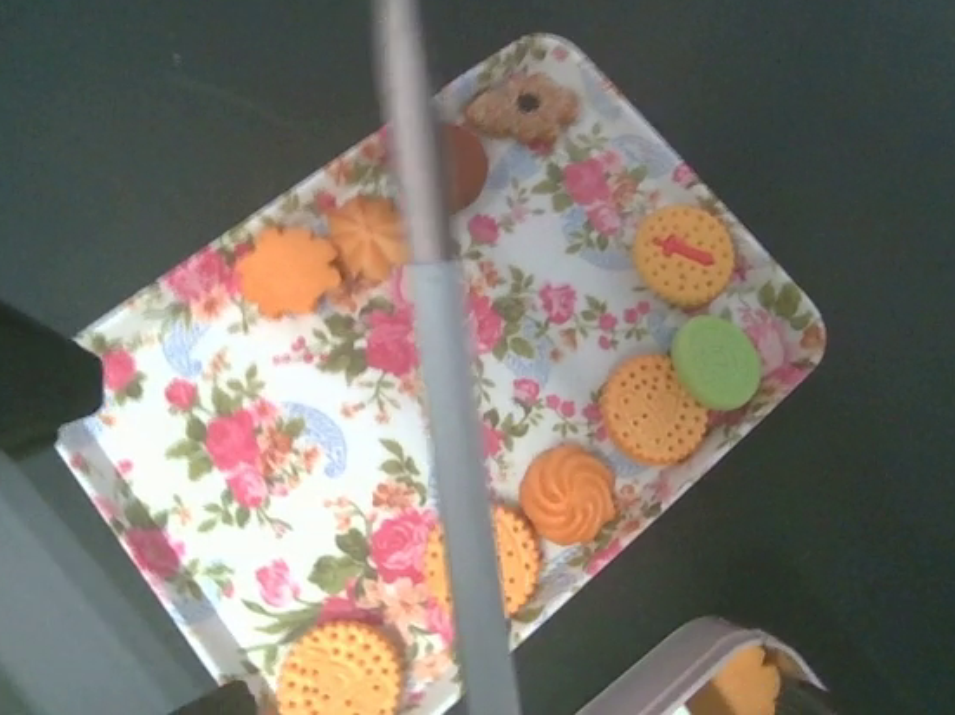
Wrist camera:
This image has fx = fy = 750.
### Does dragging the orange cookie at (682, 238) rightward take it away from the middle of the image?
yes

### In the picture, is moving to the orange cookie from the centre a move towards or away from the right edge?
towards

